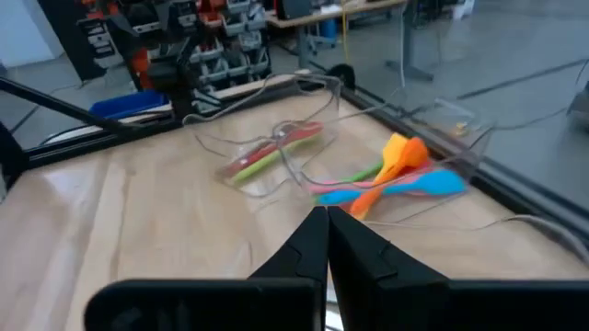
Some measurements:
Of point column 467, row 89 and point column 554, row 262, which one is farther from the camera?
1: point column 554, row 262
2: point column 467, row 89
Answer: 2: point column 467, row 89
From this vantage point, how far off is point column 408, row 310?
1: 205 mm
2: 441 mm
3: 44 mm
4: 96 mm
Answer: 3: 44 mm
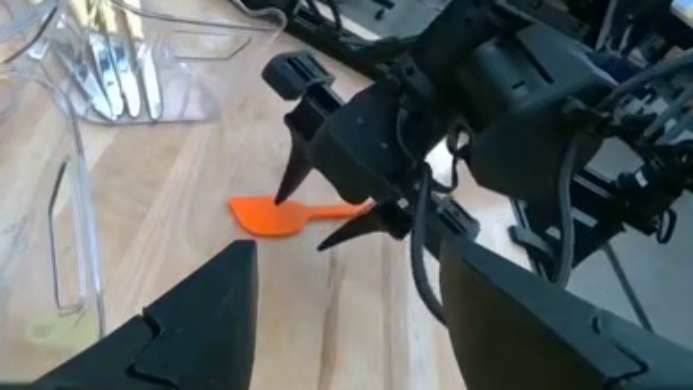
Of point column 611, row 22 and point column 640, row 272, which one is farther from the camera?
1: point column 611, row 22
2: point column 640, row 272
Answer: 2: point column 640, row 272
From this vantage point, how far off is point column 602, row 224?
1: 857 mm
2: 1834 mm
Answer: 1: 857 mm
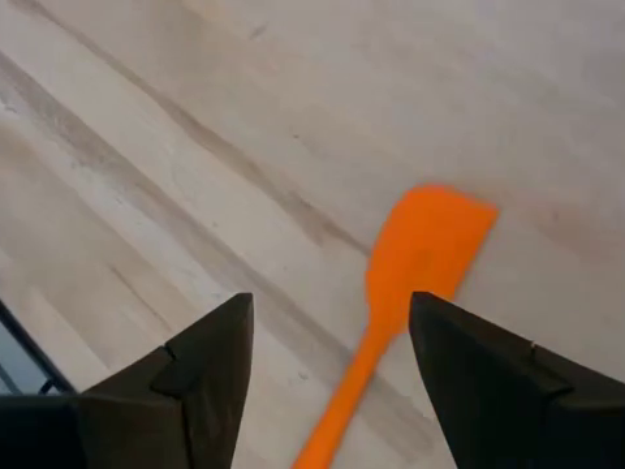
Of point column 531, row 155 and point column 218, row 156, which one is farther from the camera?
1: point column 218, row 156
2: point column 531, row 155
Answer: 1: point column 218, row 156
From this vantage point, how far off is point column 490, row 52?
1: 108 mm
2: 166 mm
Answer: 2: 166 mm
